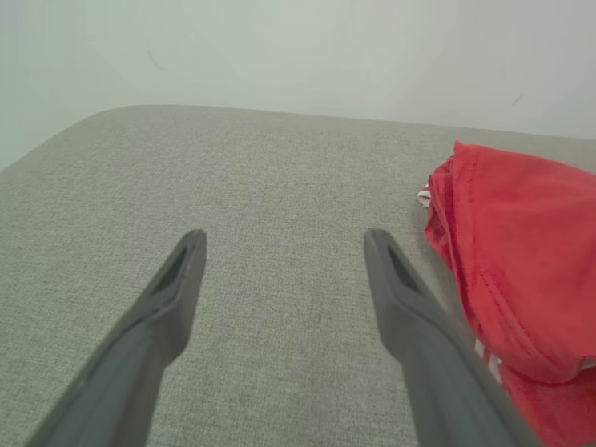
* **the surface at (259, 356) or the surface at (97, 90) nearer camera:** surface at (259, 356)
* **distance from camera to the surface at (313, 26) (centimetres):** 58.6
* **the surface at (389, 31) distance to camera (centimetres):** 58.1
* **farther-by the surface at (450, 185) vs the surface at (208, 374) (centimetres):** 6.2
